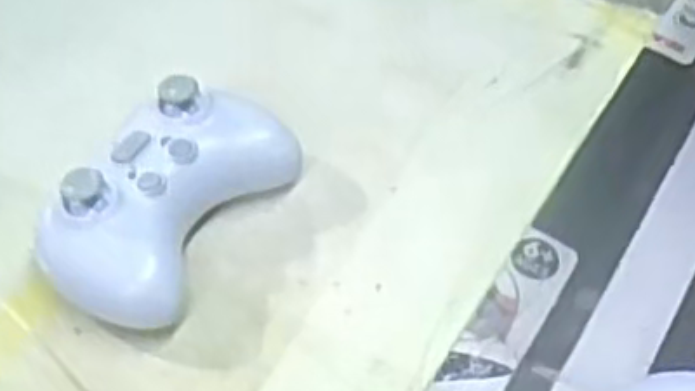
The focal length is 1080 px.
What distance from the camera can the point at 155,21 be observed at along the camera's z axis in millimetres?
560

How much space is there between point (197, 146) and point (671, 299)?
0.199 metres

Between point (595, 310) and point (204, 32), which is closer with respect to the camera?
point (595, 310)

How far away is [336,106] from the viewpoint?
502 mm

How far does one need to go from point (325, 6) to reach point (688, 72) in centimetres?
18.5

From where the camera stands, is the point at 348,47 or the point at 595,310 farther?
the point at 348,47

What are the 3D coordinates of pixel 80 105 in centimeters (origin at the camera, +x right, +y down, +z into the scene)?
(-12.7, -4.3, 52.5)

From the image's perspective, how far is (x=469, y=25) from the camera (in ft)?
1.763

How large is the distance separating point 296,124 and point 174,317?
4.51 inches

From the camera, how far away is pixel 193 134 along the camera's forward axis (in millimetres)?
447

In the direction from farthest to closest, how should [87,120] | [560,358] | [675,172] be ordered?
1. [87,120]
2. [675,172]
3. [560,358]

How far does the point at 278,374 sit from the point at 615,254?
0.145 m

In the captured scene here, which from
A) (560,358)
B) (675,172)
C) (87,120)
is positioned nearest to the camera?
(560,358)

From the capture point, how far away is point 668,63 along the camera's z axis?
0.505 meters

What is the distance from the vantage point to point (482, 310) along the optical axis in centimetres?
41.7

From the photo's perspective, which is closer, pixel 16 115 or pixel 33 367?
pixel 33 367

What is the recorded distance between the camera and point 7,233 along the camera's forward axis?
0.474 metres

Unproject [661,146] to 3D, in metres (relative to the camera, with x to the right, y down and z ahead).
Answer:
(0.140, -0.022, 0.477)

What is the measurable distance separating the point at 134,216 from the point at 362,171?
0.103 meters

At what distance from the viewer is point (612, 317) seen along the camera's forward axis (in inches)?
16.44

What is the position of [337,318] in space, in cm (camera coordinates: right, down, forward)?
(-0.4, 4.8, 42.3)

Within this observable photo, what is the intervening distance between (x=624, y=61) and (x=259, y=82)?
174 mm

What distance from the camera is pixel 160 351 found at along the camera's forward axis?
419mm
